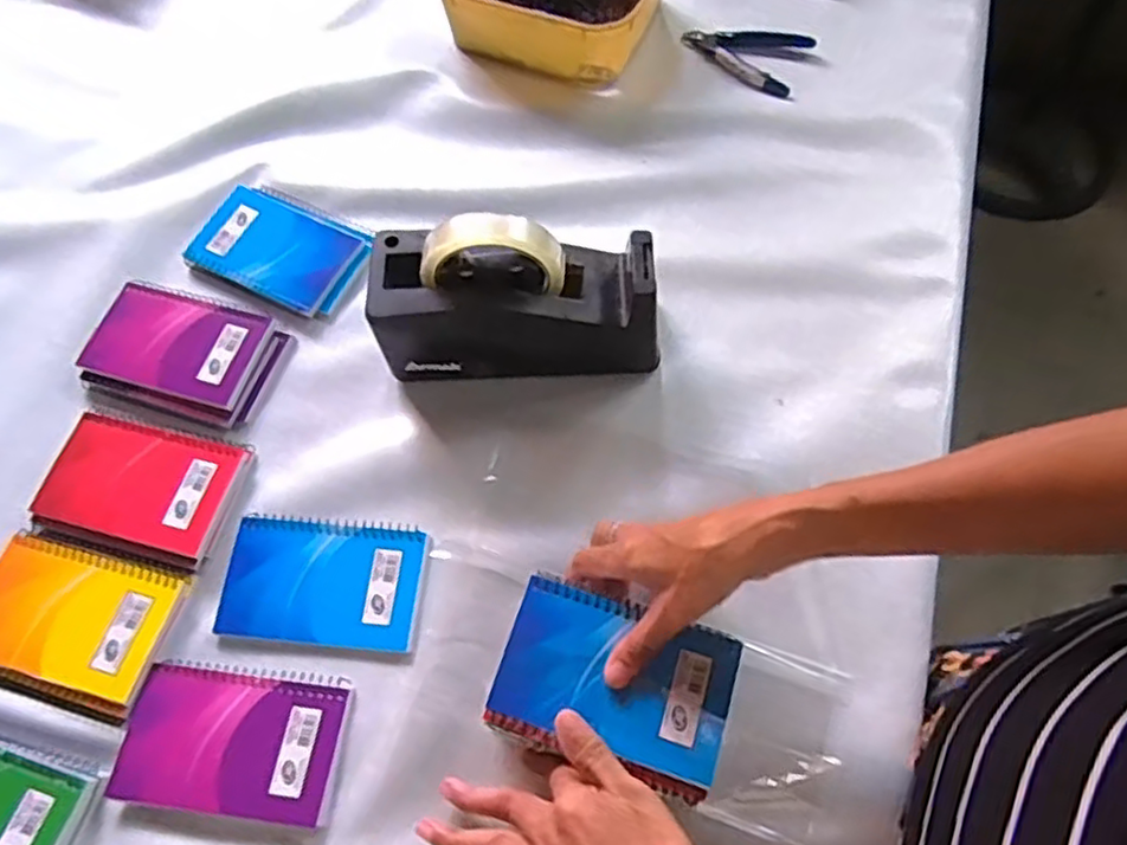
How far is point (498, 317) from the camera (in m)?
0.515
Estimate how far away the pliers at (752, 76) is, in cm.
72.5
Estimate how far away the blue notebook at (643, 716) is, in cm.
44.8
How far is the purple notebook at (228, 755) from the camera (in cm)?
48.3
